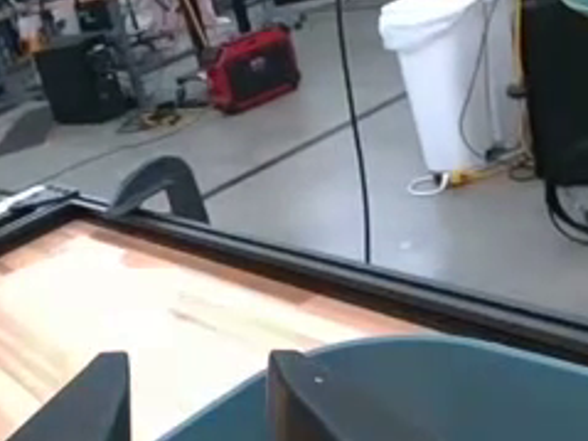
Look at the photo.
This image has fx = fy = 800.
> Kindly provide the distance between point <318, 104> and point <25, 346>. In meters, please. No need to be exact. Answer in JSON.
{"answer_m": 3.6}
> Kindly provide the distance between point <574, 124> and point <586, 247>. In meters, please. No need to be exact. Answer in JSON.
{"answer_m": 0.4}
> Kindly provide the distance between point <404, 38> and point <77, 222>. In meters, please. No need to be exact. Answer in JSON.
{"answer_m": 2.1}
> Find the depth of point <318, 104>. In meters, please. No need to be exact. Answer in JSON.
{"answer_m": 4.1}
> Quick one: point <586, 247> nearer the lens than point <404, 38>? Answer in JSON.
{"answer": true}
> Which one is closer up, point <77, 222> or point <574, 124>? Answer in JSON.
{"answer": "point <77, 222>"}
> Which object, point <225, 407> or point <25, 346>, has more distance to the camera? Answer in JSON.
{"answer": "point <25, 346>"}
